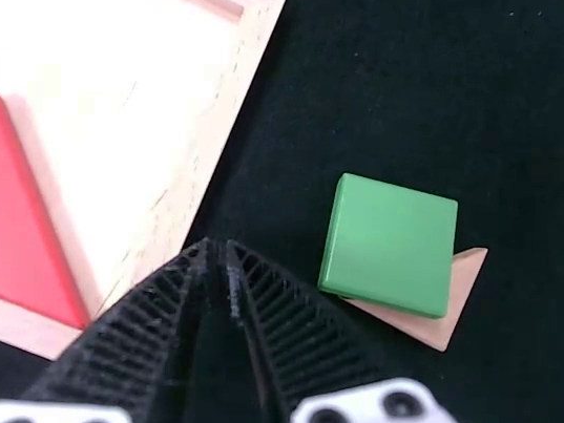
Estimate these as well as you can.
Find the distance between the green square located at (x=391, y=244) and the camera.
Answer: Around 0.136 m.
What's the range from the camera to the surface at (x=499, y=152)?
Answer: Around 0.161 m.
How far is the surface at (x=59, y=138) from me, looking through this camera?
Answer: Around 0.131 m.
